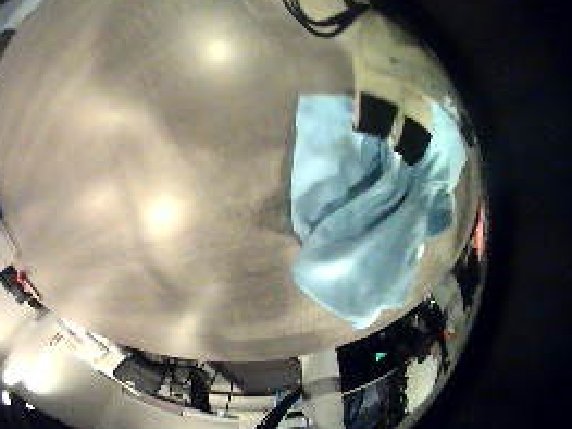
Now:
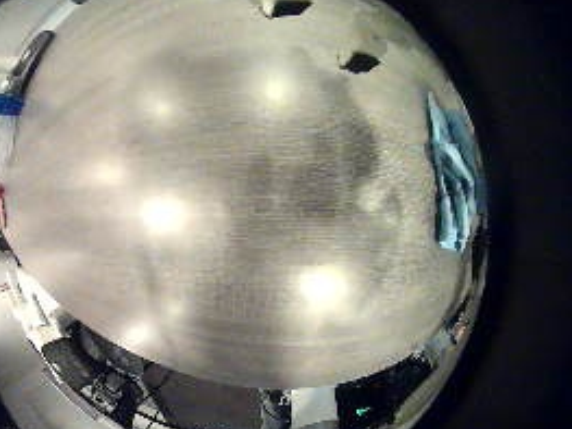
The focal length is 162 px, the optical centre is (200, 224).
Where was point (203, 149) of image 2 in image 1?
[142, 261]
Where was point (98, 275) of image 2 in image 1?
[130, 322]
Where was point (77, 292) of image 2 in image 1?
[122, 332]
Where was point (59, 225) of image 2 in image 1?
[90, 300]
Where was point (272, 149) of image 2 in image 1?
[178, 255]
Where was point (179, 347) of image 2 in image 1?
[192, 347]
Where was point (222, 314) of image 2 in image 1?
[202, 330]
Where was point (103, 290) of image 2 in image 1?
[136, 329]
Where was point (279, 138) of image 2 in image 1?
[178, 248]
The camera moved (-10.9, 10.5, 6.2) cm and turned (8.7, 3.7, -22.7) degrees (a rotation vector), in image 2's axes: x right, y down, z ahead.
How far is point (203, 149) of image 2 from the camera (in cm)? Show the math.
Match in image 1: (142, 261)
Lens distortion: small
Corrected for the turn = (142, 261) rotated by (-8.7, -3.7, 22.7) degrees = (112, 259)
Shift in y = 259 - 149 = 110 px
Pixels from centre = 259 - 224 = 35 px
Depth = (focal length * move down - pixels from centre * move ahead) / shift = (162 * 10.5 - 35 * 6.2) / 110 = (1701 - 217) / 110 = 1484 / 110 = 13.5 cm
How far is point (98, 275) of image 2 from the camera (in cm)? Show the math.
Match in image 1: (130, 322)
Lens distortion: too large to triangulate
Estimated depth: about 19.8 cm
